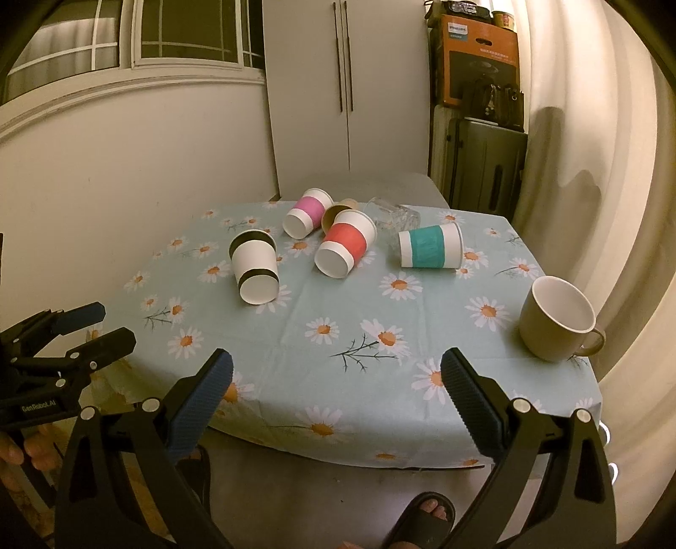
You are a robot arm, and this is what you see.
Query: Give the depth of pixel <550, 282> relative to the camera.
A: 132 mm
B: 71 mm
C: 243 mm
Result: C
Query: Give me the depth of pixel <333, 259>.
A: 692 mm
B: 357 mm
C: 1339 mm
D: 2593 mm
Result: B
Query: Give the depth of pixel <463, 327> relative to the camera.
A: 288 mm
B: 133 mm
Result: A
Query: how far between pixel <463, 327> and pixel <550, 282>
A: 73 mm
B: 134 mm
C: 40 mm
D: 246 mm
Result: B
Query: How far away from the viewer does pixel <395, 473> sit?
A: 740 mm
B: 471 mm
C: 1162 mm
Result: B
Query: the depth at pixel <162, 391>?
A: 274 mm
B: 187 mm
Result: A
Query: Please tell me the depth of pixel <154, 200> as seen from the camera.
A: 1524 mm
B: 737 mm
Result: B
